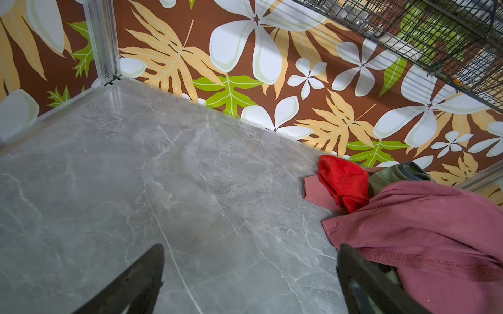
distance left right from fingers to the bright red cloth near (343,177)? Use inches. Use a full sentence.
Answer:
In the left-right direction, the bright red cloth near (343,177) is displaced from the claw by 8.5 in to the right.
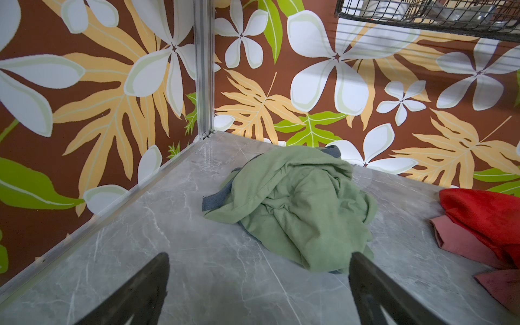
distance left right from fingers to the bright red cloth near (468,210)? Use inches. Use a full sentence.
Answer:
In the left-right direction, the bright red cloth near (468,210) is displaced from the claw by 14.4 in to the right.
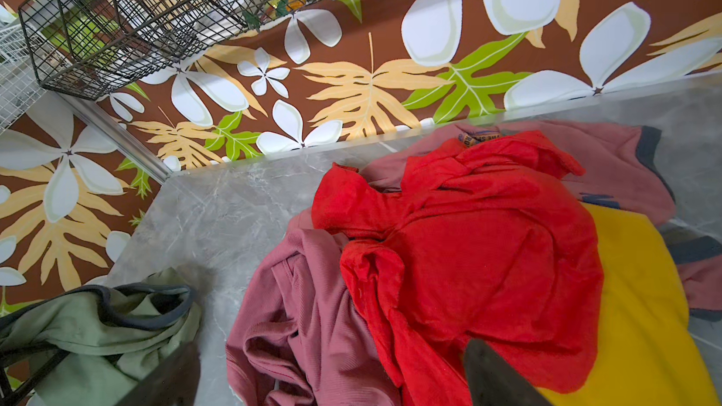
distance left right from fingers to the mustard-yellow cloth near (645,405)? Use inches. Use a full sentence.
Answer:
In the left-right direction, the mustard-yellow cloth near (645,405) is displaced from the claw by 9.1 in to the right.
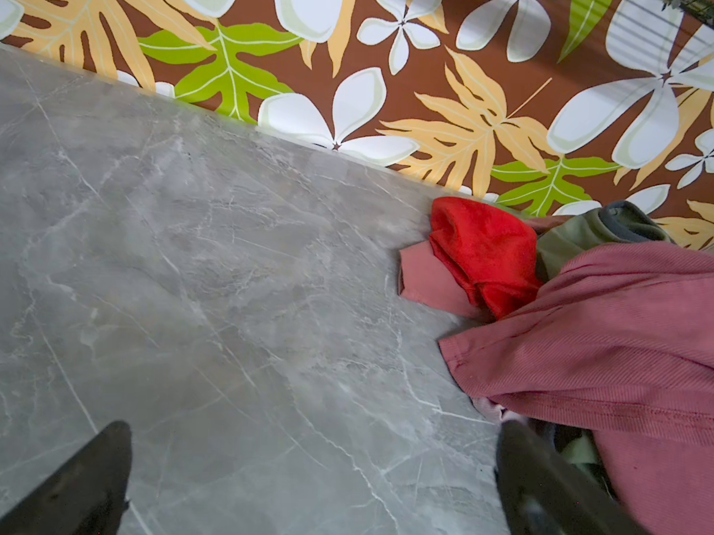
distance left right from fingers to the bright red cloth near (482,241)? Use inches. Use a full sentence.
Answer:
In the left-right direction, the bright red cloth near (482,241) is displaced from the claw by 7.3 in to the right.
